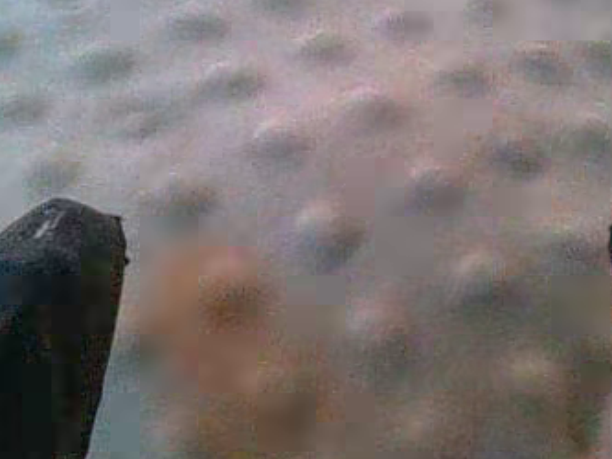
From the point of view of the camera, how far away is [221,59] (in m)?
0.133

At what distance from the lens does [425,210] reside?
117mm

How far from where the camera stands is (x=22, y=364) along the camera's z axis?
7.1 cm

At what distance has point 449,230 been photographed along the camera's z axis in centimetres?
11.6

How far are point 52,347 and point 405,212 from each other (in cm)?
5.9

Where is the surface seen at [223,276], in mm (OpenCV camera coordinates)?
(-12, 7, 111)

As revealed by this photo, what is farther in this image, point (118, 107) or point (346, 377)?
point (118, 107)

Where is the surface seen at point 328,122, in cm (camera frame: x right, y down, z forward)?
(0.4, -1.8, 12.3)

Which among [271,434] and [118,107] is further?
[118,107]

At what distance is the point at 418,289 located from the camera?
0.112m

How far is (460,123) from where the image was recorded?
0.403ft

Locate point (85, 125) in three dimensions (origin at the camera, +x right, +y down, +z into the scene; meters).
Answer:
(-0.037, -0.018, 0.126)

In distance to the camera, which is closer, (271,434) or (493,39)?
(271,434)

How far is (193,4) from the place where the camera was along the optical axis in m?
0.140

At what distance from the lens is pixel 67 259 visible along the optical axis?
0.081 meters

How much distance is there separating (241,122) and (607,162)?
62 millimetres

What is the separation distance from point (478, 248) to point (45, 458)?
0.221 ft

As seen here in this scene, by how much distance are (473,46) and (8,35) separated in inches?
3.41

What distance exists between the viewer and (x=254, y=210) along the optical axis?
0.117m

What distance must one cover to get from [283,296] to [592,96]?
66 mm

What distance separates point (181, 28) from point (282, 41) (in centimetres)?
1.9
